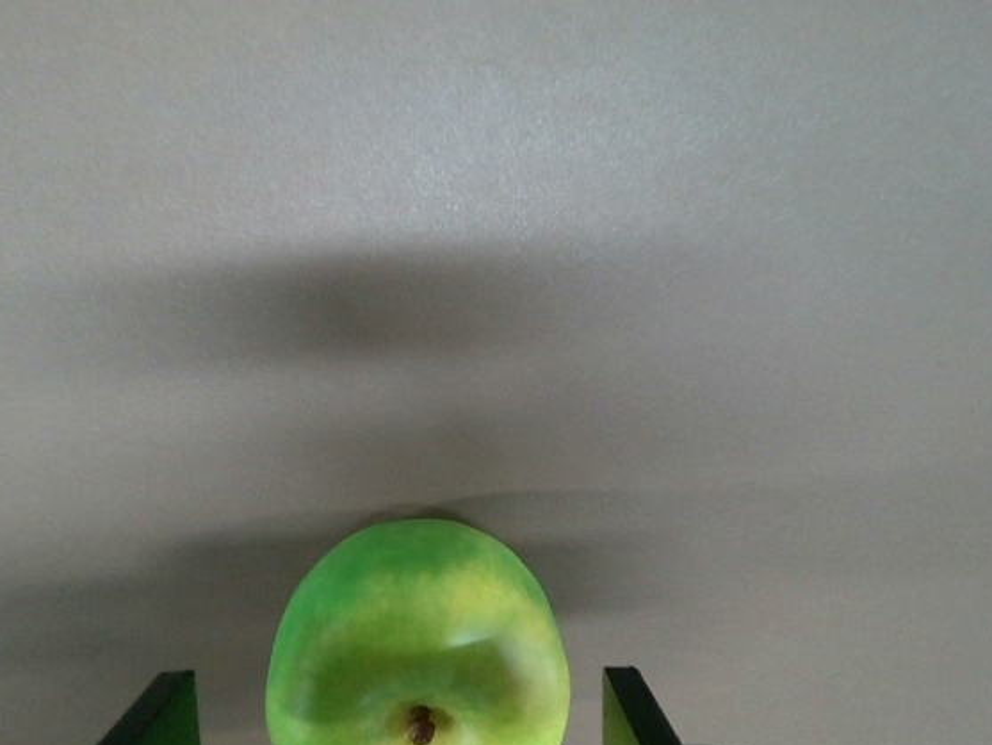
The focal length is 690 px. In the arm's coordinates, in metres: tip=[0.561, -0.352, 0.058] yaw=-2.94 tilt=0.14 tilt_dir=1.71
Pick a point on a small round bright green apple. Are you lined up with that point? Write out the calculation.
Small round bright green apple: at (417, 672)
Where the gripper would land: (400, 681)
Error right in the image ≈ 0.004 m
Error up in the image ≈ 0.003 m
Image right, in the arm's axes = (cos(yaw), sin(yaw)) = (cos(-2.94), sin(-2.94)) = (-0.980, -0.200)
Image up, in the arm's axes = (-sin(yaw), cos(yaw)) = (0.200, -0.980)
Move = error right * image right + error up * image up = 0.004 * (-0.980, -0.200) + 0.003 * (0.200, -0.980) = (-0.003, -0.004) m
New position = tip + move = (0.561, -0.352) + (-0.003, -0.004) = (0.558, -0.356) m
Length of the move = sqrt((-0.003)^2 + (-0.004)^2) = 0.005 m
Lined up (within 0.02 m)? 0.005 < 0.02, so yes
